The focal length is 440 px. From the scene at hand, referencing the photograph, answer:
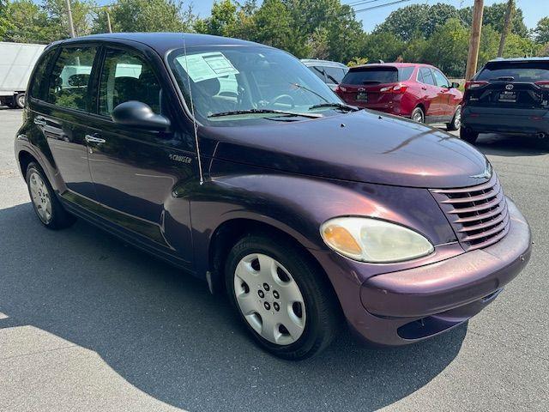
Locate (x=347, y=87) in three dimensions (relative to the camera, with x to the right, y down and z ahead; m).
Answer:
(1.64, -2.63, 9.84)

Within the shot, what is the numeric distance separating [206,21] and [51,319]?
59204 millimetres

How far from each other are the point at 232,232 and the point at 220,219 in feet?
0.42

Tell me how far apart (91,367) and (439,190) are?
211 cm

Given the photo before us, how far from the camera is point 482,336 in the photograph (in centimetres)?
270

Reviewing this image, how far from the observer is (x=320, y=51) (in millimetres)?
56531

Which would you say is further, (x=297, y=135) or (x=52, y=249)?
(x=52, y=249)

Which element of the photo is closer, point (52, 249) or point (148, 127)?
point (148, 127)

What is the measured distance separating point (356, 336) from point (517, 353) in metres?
1.09

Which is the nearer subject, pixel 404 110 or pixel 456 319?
pixel 456 319

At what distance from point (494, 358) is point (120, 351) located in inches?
84.7

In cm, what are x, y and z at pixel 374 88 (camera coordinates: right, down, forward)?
(214, -251, 944)

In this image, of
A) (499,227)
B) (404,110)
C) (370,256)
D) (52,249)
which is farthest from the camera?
(404,110)

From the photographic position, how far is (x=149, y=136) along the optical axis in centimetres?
286

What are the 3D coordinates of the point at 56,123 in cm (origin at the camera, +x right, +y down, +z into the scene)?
(-187, -71, 378)

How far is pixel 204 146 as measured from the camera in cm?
259

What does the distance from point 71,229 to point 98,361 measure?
2378 mm

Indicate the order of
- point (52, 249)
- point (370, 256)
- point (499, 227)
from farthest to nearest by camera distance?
point (52, 249), point (499, 227), point (370, 256)

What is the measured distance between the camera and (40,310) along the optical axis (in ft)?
10.0

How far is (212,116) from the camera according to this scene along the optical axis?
274cm

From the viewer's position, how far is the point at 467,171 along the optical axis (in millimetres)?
2385

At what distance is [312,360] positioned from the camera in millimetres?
2486

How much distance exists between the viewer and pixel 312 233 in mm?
2064
